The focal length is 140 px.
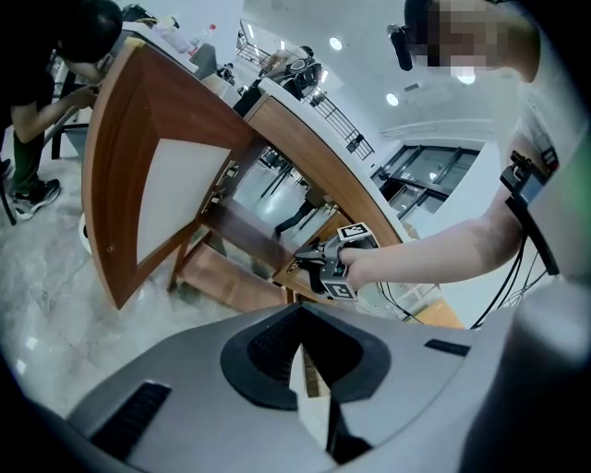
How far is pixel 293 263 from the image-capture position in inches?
15.11

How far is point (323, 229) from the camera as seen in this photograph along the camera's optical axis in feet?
1.120

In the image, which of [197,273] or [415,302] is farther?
[415,302]

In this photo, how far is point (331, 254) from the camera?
10.17 inches

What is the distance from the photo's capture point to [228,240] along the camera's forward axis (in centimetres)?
36.5

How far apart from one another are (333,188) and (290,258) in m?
0.216

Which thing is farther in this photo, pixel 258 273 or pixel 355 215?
pixel 258 273

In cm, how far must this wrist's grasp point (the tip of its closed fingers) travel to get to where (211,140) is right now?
20.8

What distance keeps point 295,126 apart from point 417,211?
3.968 metres

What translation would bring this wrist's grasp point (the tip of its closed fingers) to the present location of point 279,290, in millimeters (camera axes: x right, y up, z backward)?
(-109, -258, -649)

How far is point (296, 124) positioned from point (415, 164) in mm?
5342

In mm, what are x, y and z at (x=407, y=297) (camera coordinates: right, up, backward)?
(1624, -902, -1640)

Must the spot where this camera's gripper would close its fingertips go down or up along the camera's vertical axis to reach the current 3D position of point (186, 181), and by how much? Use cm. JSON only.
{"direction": "up", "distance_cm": 12.7}

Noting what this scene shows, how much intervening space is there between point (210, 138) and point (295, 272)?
0.372m

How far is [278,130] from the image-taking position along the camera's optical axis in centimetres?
23.0

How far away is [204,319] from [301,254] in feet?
1.752

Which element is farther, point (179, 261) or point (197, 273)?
point (197, 273)

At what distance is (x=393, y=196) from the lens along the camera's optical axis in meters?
3.570

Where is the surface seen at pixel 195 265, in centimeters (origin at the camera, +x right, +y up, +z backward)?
(-42.1, -12.4, -49.7)

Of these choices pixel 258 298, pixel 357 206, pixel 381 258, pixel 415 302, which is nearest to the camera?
pixel 381 258

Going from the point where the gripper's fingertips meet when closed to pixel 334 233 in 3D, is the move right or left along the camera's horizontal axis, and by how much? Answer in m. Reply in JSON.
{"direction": "right", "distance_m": 0.088}

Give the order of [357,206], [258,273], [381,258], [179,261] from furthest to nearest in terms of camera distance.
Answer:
[258,273], [179,261], [357,206], [381,258]

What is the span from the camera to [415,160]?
346.7cm

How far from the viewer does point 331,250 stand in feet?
0.849

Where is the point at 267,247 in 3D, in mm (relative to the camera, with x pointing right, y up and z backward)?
(-101, -39, -466)

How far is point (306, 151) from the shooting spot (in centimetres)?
25.4

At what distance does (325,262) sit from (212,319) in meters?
0.572
